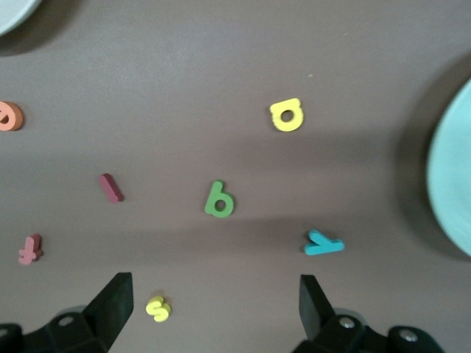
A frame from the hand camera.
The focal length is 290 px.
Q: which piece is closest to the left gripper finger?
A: the small yellow curvy piece is next to the left finger, just to its right.
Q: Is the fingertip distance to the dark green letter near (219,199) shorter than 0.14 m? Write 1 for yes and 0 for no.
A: 1
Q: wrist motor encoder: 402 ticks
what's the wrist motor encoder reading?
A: the wrist motor encoder reads 402 ticks.
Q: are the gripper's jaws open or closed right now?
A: the jaws are open, with a wide gap between them.
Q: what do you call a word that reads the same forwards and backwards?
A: a palindrome
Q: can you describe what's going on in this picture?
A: a few small, colourful letter- or number-shaped pieces are scattered over a plain grey surface. A white round object and a light teal one are partly visible at the edges, and two black gripper fingers reach in from the bottom.
